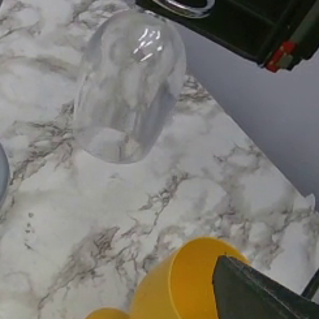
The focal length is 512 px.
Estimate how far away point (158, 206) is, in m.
0.602
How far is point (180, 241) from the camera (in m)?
0.591
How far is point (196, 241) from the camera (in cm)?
37.6
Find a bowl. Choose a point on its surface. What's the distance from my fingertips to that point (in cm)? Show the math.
Where the fingertips would meet: pixel (62, 269), depth: about 14.9 cm
Bowl: pixel (129, 88), depth: about 32.1 cm
Forward = object depth - fingertip depth = 32.1 - 14.9 = 17.2 cm
Right of the fingertips: about 3.5 cm
Down from the fingertips: about -9.2 cm
Total distance = sqrt(forward^2 + right^2 + down^2) = sqrt(17.2^2 + 3.5^2 + (-9.2)^2) = 19.8 cm
